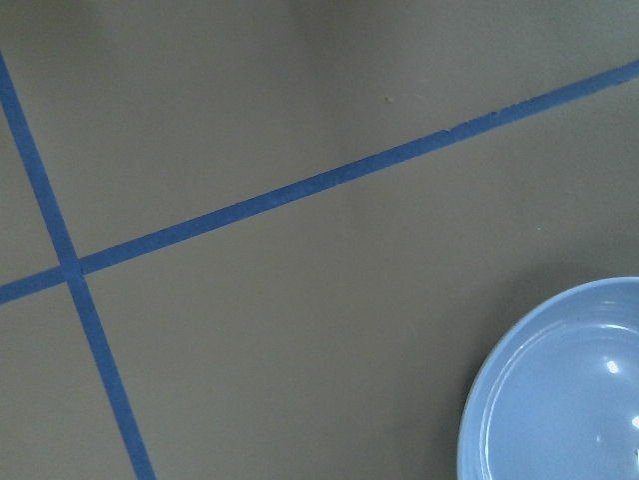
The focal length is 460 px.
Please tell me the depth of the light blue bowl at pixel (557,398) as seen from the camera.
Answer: Around 10.8 inches.
